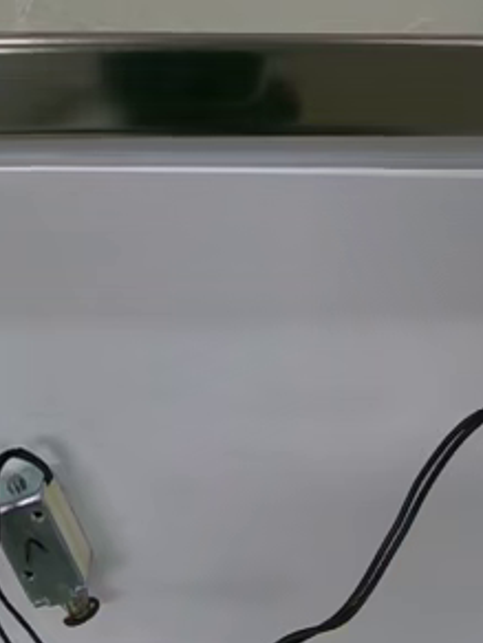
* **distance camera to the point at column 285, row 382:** 5.8 inches.
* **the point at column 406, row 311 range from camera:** 5.7 inches.
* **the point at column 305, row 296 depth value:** 5.6 inches.
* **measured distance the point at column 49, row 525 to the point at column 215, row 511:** 1.1 inches.
